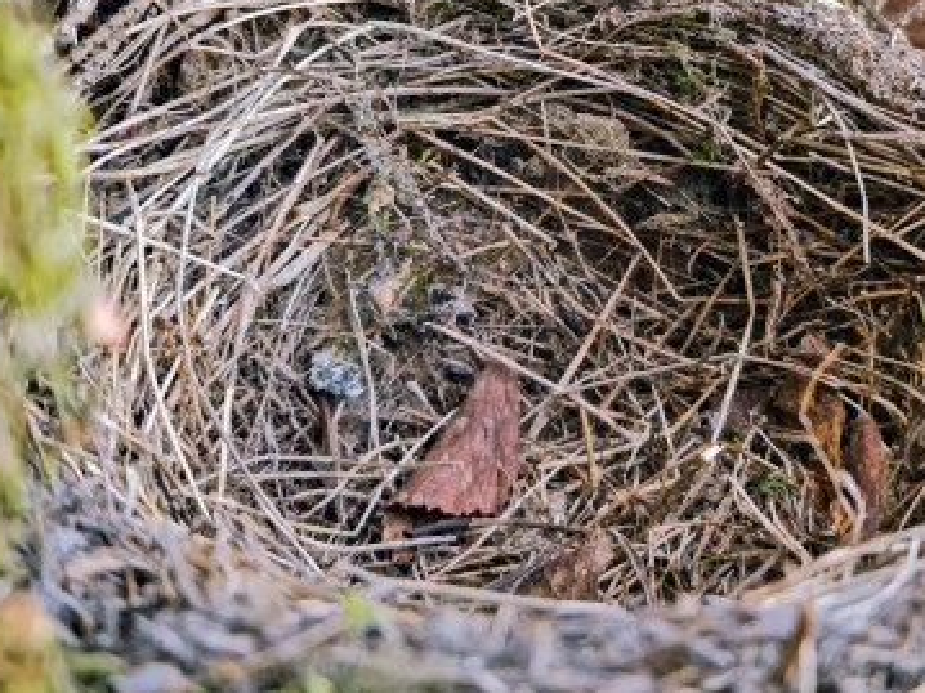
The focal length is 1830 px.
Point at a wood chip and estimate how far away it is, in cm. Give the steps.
Position in the image: (467, 459)
Edge pixels: (405, 531), (516, 377)
Size in the image = √((516 - 405)² + (531 - 377)²) = 190 px
Real size ≈ 1.9 cm
Distance = focal length × real size / size in the image = 1830 × 1.9 / 190 = 18.3 cm
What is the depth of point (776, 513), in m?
0.18
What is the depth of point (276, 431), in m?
0.18
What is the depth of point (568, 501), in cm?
18.2
